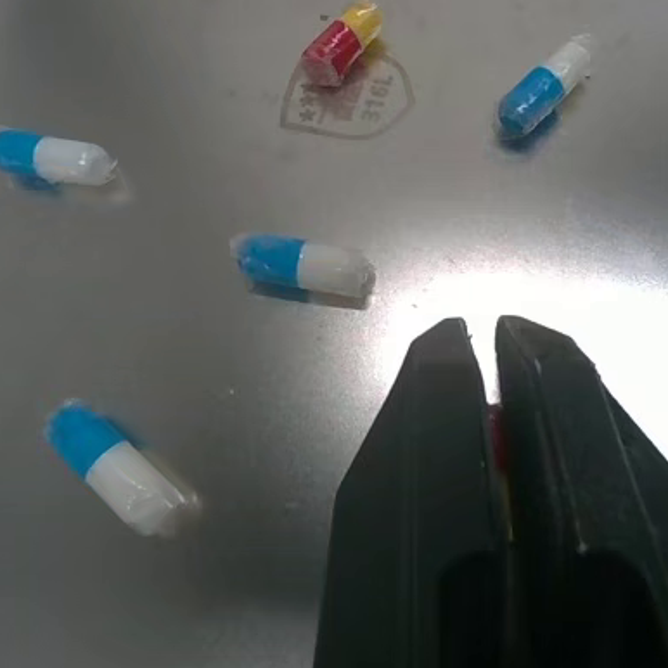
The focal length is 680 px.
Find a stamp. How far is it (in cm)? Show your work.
Location: (357, 109)
Edge pixels: (280, 113), (411, 87)
Apparent size = sqrt((411 - 280)^2 + (113 - 87)^2) = 134 px
Physical size ≈ 2.5 cm
Depth = focal length * physical size / apparent size = 680 * 2.5 / 134 = 12.7 cm
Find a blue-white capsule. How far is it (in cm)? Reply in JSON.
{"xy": [21, 153], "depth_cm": 11.7}
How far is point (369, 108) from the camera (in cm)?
12.5
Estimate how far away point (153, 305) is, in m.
0.112
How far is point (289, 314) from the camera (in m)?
0.110
